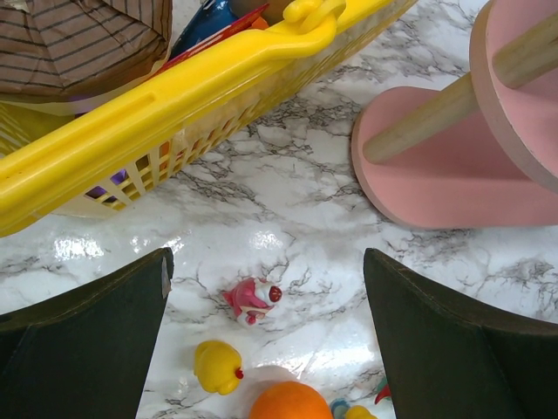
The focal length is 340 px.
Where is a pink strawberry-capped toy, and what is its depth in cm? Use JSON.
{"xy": [255, 296], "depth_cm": 29.2}
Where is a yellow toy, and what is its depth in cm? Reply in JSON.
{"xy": [218, 366], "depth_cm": 27.6}
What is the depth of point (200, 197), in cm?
34.6
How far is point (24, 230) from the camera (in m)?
0.292
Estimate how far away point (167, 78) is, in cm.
10.7
